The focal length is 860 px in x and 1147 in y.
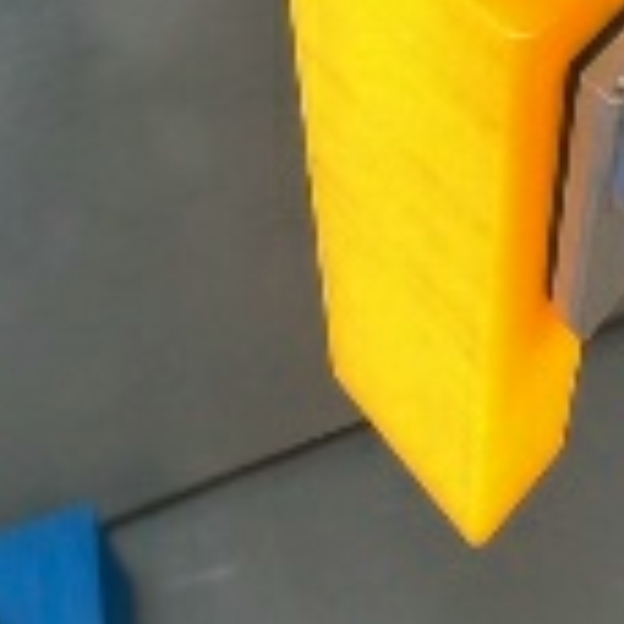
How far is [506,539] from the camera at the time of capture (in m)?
0.343

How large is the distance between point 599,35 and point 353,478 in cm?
27.3

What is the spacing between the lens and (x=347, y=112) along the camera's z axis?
0.440ft

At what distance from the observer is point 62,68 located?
1.072 feet

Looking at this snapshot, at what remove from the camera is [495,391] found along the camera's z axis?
142 mm

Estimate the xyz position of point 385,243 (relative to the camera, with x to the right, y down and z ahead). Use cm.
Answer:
(1.3, -0.9, 14.6)

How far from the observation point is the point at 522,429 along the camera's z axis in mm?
157

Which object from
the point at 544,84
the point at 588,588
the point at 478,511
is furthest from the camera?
the point at 588,588

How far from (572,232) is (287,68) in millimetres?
236

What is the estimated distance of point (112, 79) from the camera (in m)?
0.330

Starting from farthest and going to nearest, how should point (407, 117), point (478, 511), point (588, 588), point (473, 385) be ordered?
point (588, 588) → point (478, 511) → point (473, 385) → point (407, 117)

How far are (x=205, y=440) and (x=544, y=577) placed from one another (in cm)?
14.4

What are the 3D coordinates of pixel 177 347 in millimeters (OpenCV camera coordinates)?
(-52, 11, 349)

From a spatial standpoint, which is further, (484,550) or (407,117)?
(484,550)

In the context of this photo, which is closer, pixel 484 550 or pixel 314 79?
pixel 314 79

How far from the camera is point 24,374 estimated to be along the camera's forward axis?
34.3 cm

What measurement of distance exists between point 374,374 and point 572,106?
7.8cm

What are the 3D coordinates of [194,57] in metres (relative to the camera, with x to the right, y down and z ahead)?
(-0.043, -0.072, 0.332)

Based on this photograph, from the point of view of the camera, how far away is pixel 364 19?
0.392 feet

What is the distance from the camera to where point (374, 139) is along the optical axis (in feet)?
0.433

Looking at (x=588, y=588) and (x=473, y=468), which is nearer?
(x=473, y=468)

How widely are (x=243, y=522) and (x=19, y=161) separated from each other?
13.6cm

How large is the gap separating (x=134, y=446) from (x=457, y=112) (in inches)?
10.42
